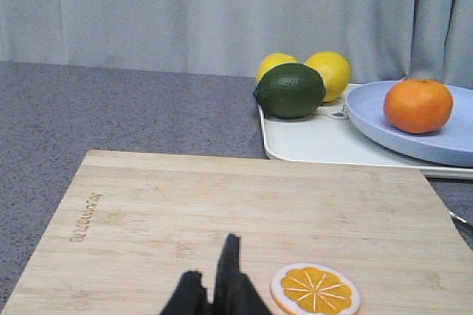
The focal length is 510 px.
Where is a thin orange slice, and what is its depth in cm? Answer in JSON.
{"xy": [317, 294], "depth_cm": 33.0}
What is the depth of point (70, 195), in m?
0.42
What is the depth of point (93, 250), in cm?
36.3
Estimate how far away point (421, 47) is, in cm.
77.1
